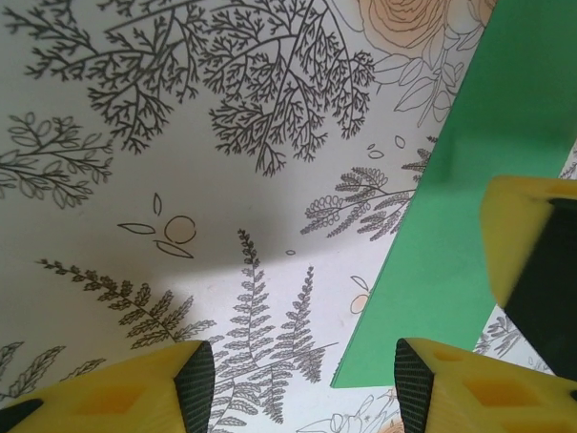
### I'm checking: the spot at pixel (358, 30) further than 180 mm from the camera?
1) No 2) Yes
1

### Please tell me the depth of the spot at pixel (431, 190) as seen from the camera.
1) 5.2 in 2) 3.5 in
1

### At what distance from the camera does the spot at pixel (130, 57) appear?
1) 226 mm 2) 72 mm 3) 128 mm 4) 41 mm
2

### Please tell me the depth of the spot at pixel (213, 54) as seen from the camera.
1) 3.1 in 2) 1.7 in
1

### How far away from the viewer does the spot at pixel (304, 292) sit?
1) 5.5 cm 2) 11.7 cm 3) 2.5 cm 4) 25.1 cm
2

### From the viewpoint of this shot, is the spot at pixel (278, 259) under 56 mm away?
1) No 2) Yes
1

